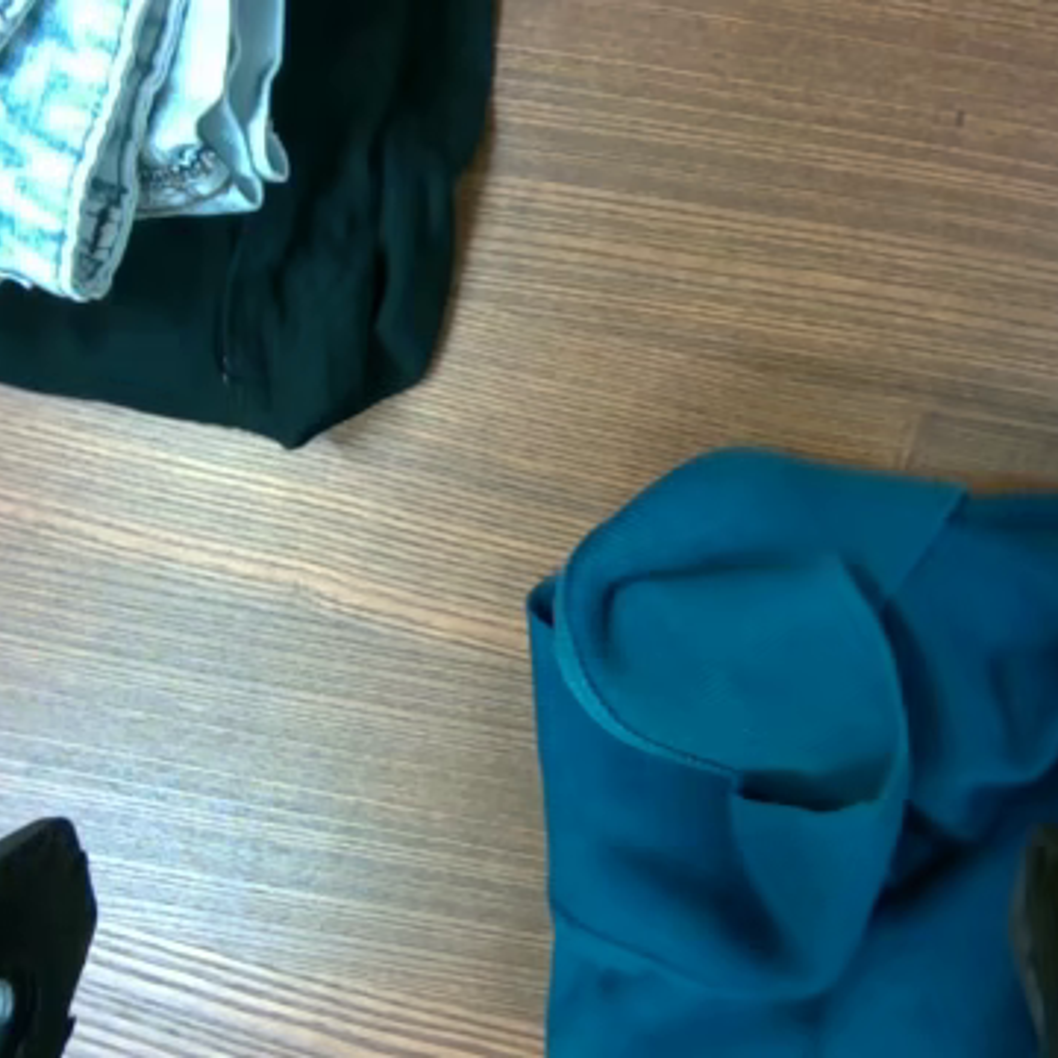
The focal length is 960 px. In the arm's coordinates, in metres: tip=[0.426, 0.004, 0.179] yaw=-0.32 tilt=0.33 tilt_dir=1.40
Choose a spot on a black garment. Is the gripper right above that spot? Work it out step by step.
Black garment: at (257, 333)
Going straight down, the gripper lands at: (584, 570)
Offset right in the image ≈ -0.085 m
Offset up in the image ≈ 0.062 m
Image right, in the arm's axes = (cos(yaw), sin(yaw)) = (cos(-0.32), sin(-0.32)) = (0.949, -0.315)
Image up, in the arm's axes = (-sin(yaw), cos(yaw)) = (0.315, 0.949)
Move = offset right × image right + offset up × image up = -0.085 × (0.949, -0.315) + 0.062 × (0.315, 0.949) = (-0.061, 0.086) m
Target = tip + move = (0.426, 0.004) + (-0.061, 0.086) = (0.365, 0.090) m
Length of the move = √((-0.061)² + 0.086²) = 0.105 m
Lined up (within 0.02 m)? 0.105 ≥ 0.02, so no
